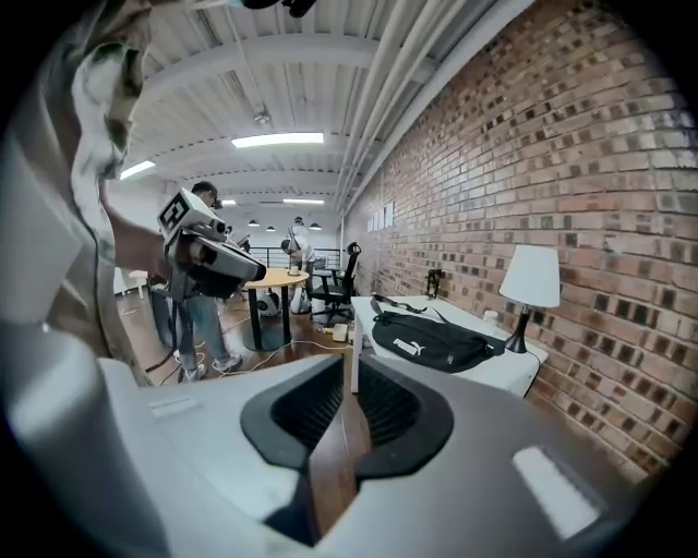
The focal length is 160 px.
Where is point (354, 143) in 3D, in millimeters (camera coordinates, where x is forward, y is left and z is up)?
(2050, -49, 1946)

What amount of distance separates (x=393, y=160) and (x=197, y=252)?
2249 mm

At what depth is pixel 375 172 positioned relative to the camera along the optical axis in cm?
249.0

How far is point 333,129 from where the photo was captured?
2.076 meters

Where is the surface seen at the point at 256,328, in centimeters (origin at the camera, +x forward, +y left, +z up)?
(151.1, 96.8, -54.4)

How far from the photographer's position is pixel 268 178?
3597 mm

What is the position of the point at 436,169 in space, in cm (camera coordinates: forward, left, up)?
(101.2, -62.4, 77.9)

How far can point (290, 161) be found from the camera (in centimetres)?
311.6

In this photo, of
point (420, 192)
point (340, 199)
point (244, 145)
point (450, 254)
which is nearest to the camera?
point (450, 254)

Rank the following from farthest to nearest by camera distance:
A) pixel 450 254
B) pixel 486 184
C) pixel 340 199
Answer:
pixel 340 199 > pixel 450 254 > pixel 486 184

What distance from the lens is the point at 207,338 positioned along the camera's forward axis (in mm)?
1046

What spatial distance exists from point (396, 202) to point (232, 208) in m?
5.128

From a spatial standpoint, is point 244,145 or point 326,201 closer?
point 244,145

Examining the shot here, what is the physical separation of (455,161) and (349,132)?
217.5 cm

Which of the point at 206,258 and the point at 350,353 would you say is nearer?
the point at 206,258

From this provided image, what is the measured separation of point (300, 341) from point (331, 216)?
383.2cm

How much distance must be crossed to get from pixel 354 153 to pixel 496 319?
2831 mm

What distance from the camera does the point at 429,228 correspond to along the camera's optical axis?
3.819 feet

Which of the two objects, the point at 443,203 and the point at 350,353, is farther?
the point at 350,353

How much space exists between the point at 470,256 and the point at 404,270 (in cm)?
79.7

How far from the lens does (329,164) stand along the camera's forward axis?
325.8 centimetres

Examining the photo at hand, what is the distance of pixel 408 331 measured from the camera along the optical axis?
1.663 ft

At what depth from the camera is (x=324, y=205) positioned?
4.606m
